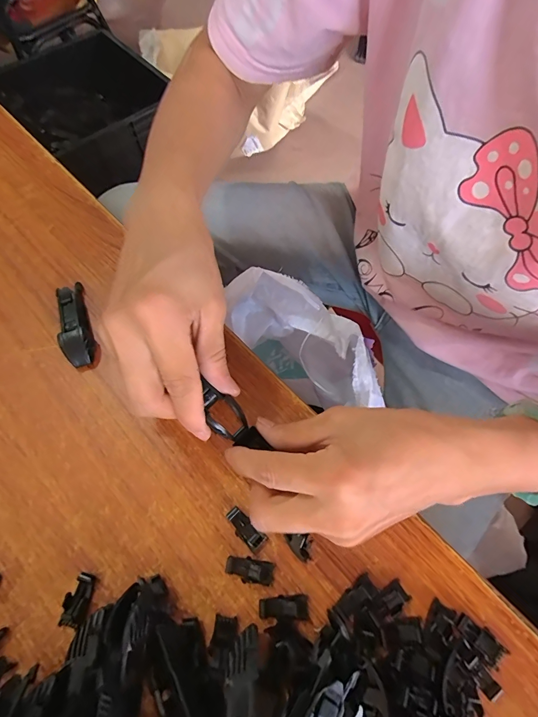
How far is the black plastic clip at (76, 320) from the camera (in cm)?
27.0
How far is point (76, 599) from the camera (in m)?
0.194
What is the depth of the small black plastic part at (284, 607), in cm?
19.5
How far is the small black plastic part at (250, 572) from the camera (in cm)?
20.3
